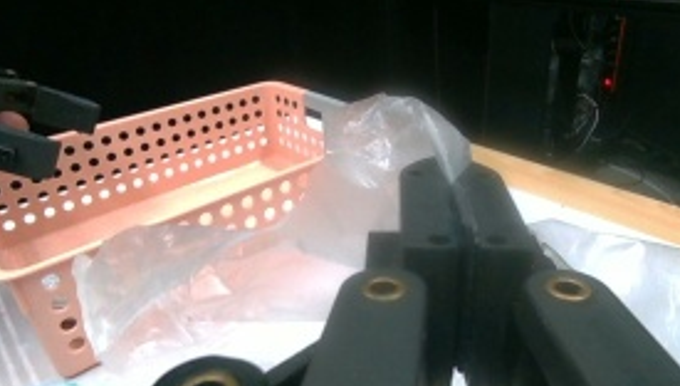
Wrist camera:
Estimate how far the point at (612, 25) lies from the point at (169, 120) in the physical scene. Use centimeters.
The distance is about 179.0 cm.
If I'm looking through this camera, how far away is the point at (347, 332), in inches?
2.5 in.
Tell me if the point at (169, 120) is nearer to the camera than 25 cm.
no
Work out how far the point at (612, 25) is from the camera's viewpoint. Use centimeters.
Maybe 181.4 cm.
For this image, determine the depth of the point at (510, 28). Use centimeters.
I'd estimate 155.7 cm.
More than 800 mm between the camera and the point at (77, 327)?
no
